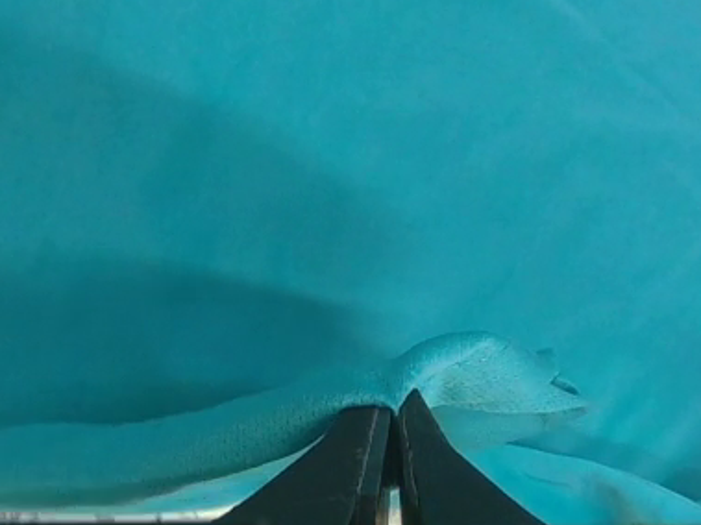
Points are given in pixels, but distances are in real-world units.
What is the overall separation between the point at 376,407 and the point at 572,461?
28.3 centimetres

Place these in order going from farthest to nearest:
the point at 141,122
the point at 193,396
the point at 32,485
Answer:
the point at 193,396 → the point at 141,122 → the point at 32,485

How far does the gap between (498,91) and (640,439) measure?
0.247m

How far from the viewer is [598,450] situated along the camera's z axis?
1.345ft

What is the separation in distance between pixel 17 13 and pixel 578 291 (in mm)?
279

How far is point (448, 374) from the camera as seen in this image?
0.161 metres

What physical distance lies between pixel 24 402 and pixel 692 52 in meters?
0.366

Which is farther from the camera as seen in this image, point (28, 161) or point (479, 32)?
point (479, 32)

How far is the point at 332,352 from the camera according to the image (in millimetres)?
291

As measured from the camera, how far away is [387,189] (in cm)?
29.4

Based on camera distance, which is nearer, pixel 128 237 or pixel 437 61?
pixel 128 237

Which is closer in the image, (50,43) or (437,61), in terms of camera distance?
(50,43)

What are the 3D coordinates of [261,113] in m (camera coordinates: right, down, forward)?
(-0.030, -0.051, 0.258)

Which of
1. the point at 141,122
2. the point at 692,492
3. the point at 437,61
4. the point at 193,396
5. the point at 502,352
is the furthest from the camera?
the point at 692,492

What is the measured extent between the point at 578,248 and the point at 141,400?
228 mm

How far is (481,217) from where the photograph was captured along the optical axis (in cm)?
32.5

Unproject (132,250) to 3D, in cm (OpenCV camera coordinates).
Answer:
(-7.1, -0.3, 24.1)

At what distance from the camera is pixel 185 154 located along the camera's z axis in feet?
0.806

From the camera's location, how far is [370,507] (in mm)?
84

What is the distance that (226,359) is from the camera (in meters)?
0.267

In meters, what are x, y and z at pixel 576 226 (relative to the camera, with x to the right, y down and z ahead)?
(0.114, -0.018, 0.363)

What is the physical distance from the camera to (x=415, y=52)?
11.40 inches

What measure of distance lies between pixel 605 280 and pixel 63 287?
27.3 centimetres
